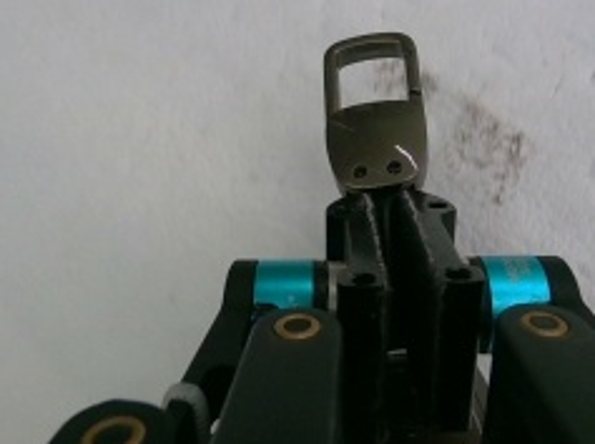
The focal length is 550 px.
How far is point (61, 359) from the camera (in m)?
0.145
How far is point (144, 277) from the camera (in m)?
0.148
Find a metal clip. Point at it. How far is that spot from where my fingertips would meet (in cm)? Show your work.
Where the fingertips would meet: at (371, 249), depth ≈ 11.2 cm
Metal clip: at (375, 131), depth ≈ 11.1 cm
Ahead = object depth - fingertip depth = 11.1 - 11.2 = -0.1 cm
Right of the fingertips ≈ 0.1 cm
Down from the fingertips ≈ -2.4 cm
Total distance = √(ahead² + right² + down²) = √((-0.1)² + 0.1² + (-2.4)²) = 2.4 cm
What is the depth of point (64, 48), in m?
0.174
